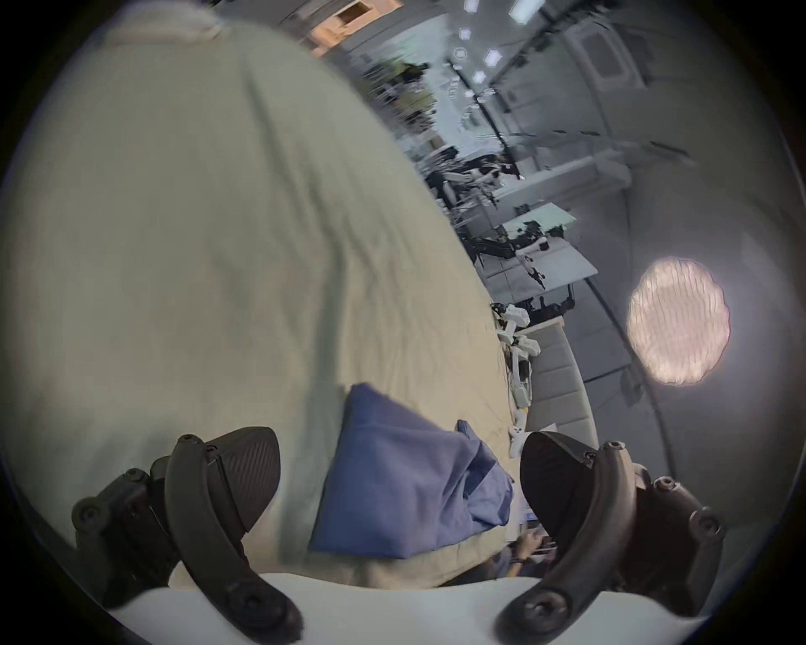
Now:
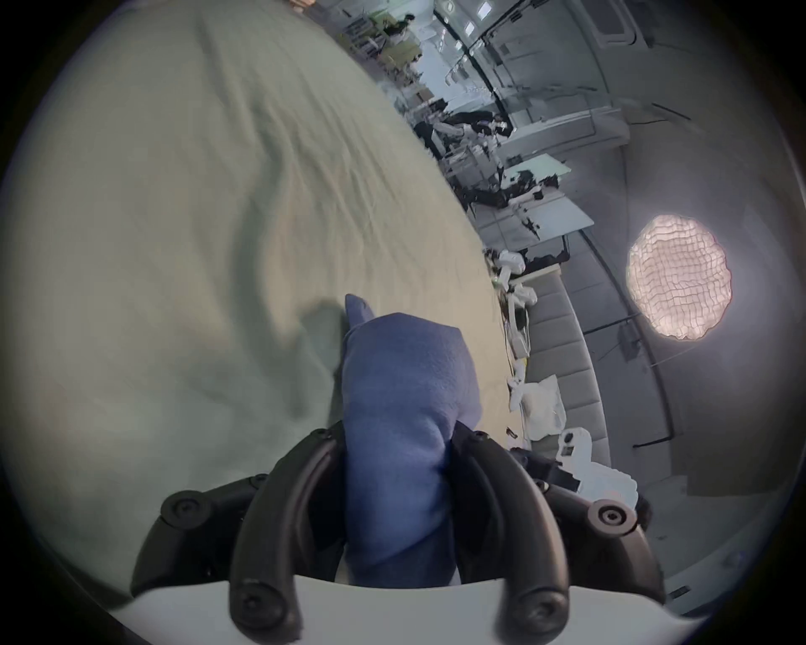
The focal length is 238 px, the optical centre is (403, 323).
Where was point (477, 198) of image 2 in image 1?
[485, 249]
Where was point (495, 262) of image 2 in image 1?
[502, 315]
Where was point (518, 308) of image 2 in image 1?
[521, 359]
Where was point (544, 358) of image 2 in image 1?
[545, 407]
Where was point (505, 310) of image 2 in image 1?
[509, 362]
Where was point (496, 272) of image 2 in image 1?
[502, 325]
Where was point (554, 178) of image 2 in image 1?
[560, 228]
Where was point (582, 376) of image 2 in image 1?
[581, 425]
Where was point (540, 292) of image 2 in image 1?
[543, 344]
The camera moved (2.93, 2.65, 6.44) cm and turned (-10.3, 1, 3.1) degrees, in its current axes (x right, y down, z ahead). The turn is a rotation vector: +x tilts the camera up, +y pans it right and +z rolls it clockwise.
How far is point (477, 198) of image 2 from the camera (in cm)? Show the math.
Same point in image 1: (485, 249)
Lens distortion: too large to triangulate
Depth ≈ 250.0 cm
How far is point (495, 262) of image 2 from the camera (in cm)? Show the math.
Same point in image 1: (502, 315)
Lens distortion: small
With the camera's turn undone = (502, 315) rotated by (10.3, -1, -3.1) degrees = (498, 266)
Parallax in y = 266 − 262 = 4 px, too small to triangulate
Depth ≈ 108.7 cm
